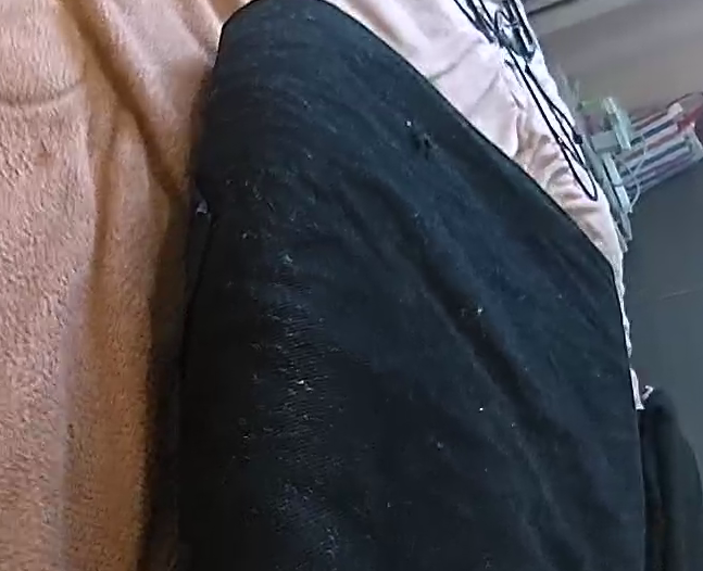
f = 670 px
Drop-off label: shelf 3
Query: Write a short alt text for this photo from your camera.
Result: A piece of dark fabric flecked with lint lies on soft, light-coloured bedding-like cloth.
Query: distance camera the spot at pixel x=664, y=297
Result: 169.6 centimeters
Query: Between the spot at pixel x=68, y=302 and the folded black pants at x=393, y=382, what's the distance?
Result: 7.0 centimeters
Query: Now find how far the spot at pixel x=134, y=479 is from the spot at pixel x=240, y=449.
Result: 3.0 centimeters
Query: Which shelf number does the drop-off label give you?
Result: The label gives shelf 3.
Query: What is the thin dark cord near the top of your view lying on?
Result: The thin dark cord is lying on the pale pink fabric.
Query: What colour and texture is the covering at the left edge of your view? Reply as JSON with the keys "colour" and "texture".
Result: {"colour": "peach-orange", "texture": "soft and fuzzy"}
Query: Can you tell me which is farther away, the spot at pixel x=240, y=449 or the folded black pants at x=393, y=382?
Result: The folded black pants at x=393, y=382
